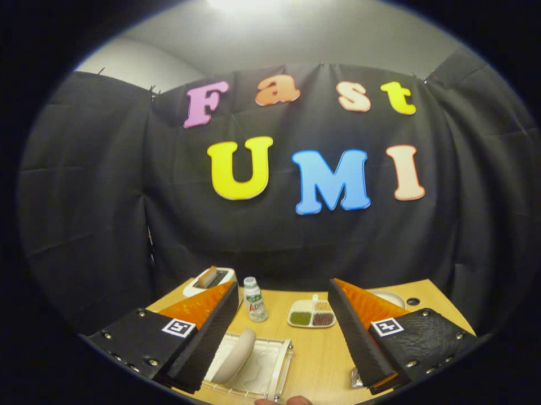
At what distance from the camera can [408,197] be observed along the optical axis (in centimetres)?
64.9

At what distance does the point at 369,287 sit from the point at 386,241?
0.901 feet

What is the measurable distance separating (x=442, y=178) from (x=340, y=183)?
0.532 meters

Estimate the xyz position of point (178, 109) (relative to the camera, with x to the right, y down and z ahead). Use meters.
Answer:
(-0.523, -0.597, 0.813)

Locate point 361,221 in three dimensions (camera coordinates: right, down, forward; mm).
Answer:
(381, 92, 706)

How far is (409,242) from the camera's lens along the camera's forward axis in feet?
2.114

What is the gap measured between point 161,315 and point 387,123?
983 millimetres

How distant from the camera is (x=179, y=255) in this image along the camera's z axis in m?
0.858

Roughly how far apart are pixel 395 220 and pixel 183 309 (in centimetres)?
83.3

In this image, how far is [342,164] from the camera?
28.03 inches

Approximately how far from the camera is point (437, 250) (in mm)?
592

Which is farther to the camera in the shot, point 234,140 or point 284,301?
point 234,140

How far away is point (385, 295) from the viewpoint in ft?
1.578

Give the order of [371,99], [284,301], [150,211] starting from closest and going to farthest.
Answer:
[284,301]
[371,99]
[150,211]

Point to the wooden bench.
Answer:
(316,349)

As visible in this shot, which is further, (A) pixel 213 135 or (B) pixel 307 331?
(A) pixel 213 135

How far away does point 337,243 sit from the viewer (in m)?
0.727

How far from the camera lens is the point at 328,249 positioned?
0.735 meters
